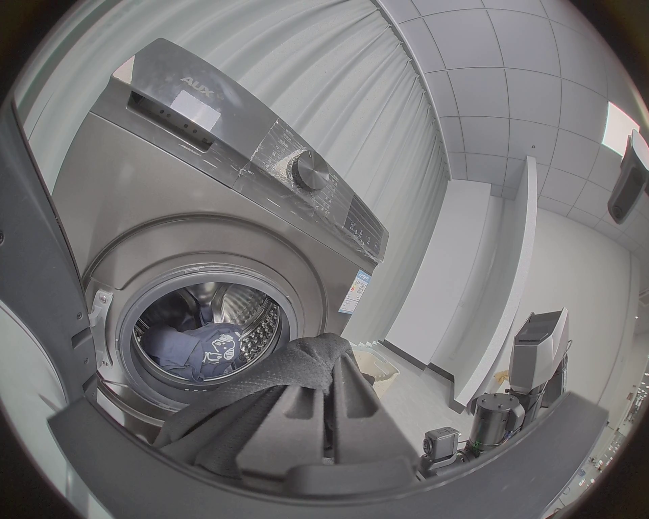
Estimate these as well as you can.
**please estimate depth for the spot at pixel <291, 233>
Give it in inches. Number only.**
10.6

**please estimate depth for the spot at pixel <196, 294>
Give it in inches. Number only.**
17.3

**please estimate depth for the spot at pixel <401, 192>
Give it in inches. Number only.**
59.2

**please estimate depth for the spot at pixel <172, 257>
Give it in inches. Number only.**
7.1

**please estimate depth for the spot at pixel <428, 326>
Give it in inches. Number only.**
80.7

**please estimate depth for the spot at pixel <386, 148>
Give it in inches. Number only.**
47.6

